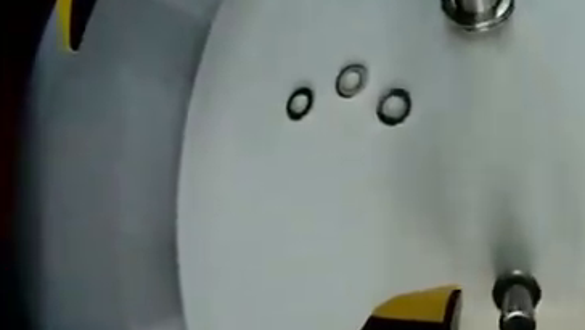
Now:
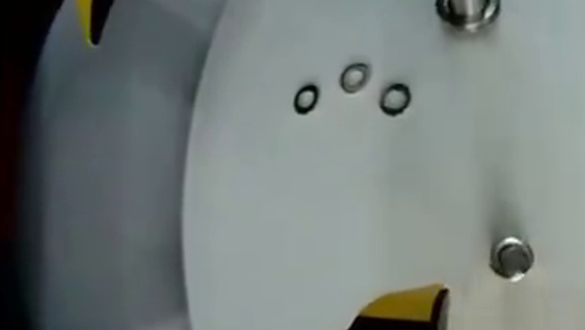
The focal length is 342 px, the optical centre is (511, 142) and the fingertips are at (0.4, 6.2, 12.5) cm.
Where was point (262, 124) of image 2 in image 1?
[257, 127]
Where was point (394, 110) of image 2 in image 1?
[393, 119]
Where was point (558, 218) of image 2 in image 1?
[564, 225]
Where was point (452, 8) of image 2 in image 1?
[460, 5]
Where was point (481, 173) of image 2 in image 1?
[486, 183]
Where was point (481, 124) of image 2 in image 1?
[489, 135]
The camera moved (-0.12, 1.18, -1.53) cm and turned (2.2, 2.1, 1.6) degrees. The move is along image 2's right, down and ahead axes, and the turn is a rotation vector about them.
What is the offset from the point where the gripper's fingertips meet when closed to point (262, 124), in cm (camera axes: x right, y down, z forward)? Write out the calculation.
In image 1: (257, 127)
Lens distortion: too large to triangulate
Estimated depth ~ 17.2 cm
Right of the camera ~ -15.5 cm
Down from the camera ~ -1.1 cm
Offset = (right, down, depth) - fingertips = (-15.5, -1.1, 17.2) - (0.4, 6.2, 12.5) = (-15.9, -7.3, 4.7) cm
Between the fingers? no
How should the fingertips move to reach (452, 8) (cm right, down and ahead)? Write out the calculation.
In image 1: (460, 5)
Lens distortion: small
With the camera's turn undone = (460, 5) rotated by (-2.2, -2.1, -1.6) degrees = (444, 21)
Disparity in y = 21 - 8 = 13 px
Pixels from centre = 21 - 142 = -121 px
Depth = (focal length * move down - pixels from centre * move ahead) / disparity = (342 * 1.18 - (-121) * (-1.53)) / 13 = (403.56 - 185.13) / 13 = 218.43 / 13 = 16.8 cm
Right of the camera ~ -3.1 cm
Down from the camera ~ -7.0 cm
Offset = (right, down, depth) - fingertips = (-3.1, -7.0, 16.8) - (0.4, 6.2, 12.5) = (-3.5, -13.2, 4.3) cm
Between the fingers? no
